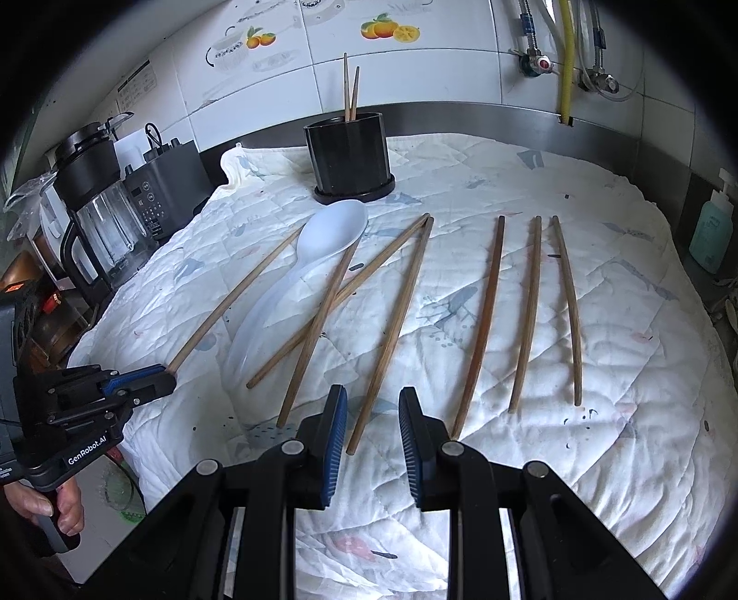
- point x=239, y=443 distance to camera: 14.4 cm
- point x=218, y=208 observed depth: 44.5 cm
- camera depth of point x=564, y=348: 15.0 cm
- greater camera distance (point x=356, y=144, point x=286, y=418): point x=356, y=144
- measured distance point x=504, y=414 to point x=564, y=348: 6.4 cm
